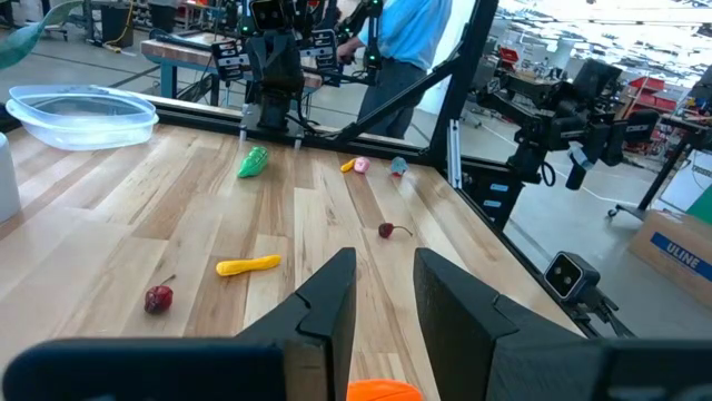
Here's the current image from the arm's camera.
From where the picture was taken, pixel (x=354, y=173) is about 67.4 centimeters away.
The vector from pixel (x=128, y=169) to pixel (x=236, y=237) has a length of 21.4 centimeters.
The range from the camera to pixel (x=666, y=285) is 234.5 centimeters.
In this image, the depth of pixel (x=128, y=169) is roughly 49.5 centimeters.
Relative to the camera, pixel (x=260, y=217) sits at a depth of 46.3 centimeters.
